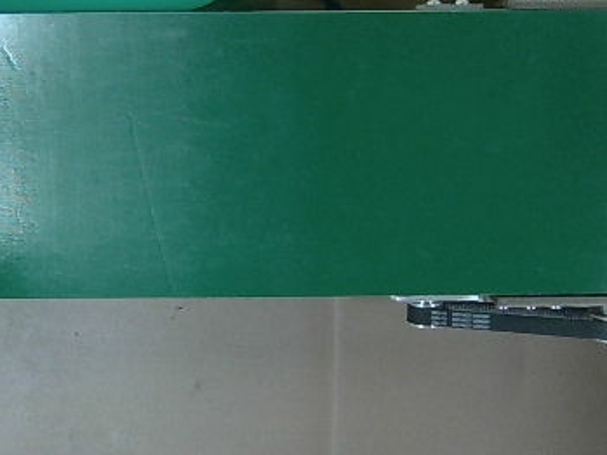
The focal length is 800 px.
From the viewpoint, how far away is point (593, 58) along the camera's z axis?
40.8 cm

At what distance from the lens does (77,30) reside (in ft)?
1.31

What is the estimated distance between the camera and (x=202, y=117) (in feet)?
1.34

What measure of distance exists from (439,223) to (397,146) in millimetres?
46

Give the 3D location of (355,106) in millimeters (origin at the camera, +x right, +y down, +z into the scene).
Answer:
(27, -62, 410)

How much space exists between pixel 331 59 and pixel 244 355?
0.20 meters

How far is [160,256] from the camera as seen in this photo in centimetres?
42.2

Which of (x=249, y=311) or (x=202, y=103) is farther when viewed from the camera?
(x=249, y=311)

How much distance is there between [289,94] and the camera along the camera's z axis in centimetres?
40.8

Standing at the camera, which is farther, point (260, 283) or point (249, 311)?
point (249, 311)

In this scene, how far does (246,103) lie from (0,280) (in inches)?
6.31

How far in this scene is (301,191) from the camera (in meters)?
0.42

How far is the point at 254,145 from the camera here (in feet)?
1.35

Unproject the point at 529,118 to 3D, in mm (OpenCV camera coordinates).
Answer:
(116, -56, 413)

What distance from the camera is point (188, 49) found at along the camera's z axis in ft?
1.32

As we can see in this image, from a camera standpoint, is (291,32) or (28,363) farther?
(28,363)

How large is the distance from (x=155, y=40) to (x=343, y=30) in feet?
0.31

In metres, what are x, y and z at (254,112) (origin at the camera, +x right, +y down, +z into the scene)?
(-0.025, -0.059, 0.409)

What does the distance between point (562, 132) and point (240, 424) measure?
26.9 centimetres

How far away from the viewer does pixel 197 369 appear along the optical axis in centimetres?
51.3

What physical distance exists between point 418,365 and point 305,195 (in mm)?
160
